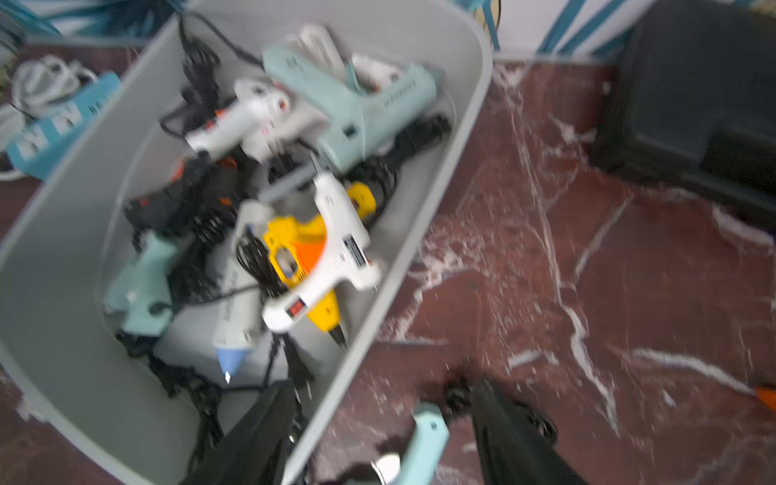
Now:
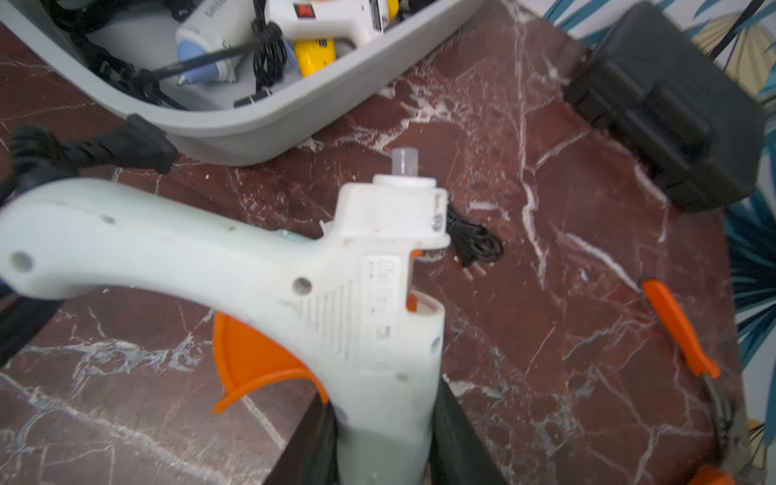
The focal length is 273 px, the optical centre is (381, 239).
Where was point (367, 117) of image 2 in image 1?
hidden
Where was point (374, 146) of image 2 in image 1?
[395, 337]
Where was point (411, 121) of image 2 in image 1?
[424, 290]
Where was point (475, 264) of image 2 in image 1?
hidden
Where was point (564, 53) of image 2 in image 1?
[576, 96]
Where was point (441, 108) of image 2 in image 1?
[450, 257]
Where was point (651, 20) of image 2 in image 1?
[689, 26]
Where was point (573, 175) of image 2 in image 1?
[625, 266]
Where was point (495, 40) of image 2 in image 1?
[488, 131]
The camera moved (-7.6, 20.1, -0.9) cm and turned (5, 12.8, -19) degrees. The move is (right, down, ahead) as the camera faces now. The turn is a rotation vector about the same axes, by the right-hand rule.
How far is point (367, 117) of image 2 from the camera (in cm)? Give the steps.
Match in image 1: hidden, so can't triangulate
Depth by eye ≈ 28.9 cm
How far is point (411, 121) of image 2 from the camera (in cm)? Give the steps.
Match in image 1: (424, 290)
Lens distortion: small, but non-square pixels can throw off triangulation
Depth by eye ≈ 30.2 cm
